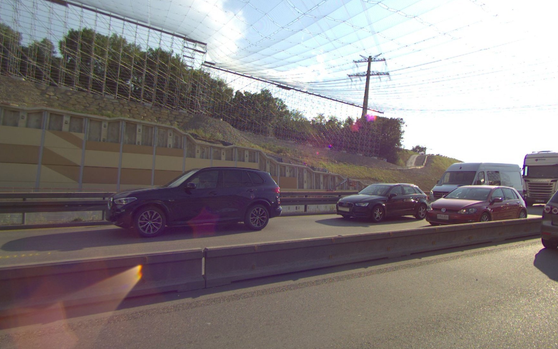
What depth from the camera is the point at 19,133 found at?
4246cm

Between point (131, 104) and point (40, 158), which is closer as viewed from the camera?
point (40, 158)

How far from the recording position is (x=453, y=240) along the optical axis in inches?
292

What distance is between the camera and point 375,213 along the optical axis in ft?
38.3

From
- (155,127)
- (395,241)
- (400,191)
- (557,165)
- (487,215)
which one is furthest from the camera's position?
(155,127)

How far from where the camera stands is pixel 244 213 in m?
9.06

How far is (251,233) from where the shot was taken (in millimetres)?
8371

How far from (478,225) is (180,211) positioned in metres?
7.69

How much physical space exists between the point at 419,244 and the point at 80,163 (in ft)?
166

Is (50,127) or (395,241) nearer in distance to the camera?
(395,241)

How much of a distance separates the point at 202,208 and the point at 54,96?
66.6 metres

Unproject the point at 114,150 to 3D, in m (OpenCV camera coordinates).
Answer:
(-25.46, -3.59, 48.50)

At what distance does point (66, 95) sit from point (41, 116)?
1910 centimetres

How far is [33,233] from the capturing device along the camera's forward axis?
7440 millimetres

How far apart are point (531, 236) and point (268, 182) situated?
6.52m

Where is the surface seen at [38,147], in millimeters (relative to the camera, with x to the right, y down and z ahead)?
(-33358, -3575, 43354)

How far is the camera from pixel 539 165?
23888mm

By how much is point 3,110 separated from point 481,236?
55.6m

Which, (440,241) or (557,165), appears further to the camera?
(557,165)

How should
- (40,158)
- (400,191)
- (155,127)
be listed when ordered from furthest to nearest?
(155,127), (40,158), (400,191)

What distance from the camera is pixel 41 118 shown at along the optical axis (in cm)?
4417

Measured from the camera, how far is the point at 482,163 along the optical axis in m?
16.8

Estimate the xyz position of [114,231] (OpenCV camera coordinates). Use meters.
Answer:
(-4.25, 1.40, 8.09)
